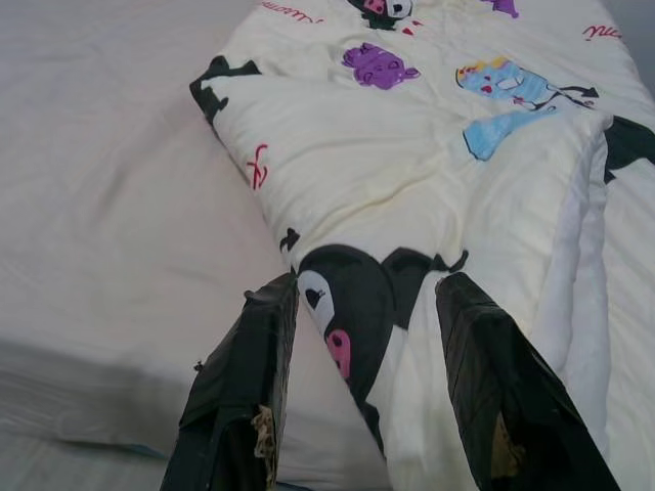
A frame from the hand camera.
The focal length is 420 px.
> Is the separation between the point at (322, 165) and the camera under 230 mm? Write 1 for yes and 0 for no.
0
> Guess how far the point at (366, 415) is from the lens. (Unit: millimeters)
295 mm.
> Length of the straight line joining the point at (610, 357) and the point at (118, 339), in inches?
16.0 in.
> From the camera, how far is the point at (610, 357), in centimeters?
30.7 cm.
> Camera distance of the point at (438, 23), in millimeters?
708 mm.
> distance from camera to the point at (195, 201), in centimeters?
47.4 cm.
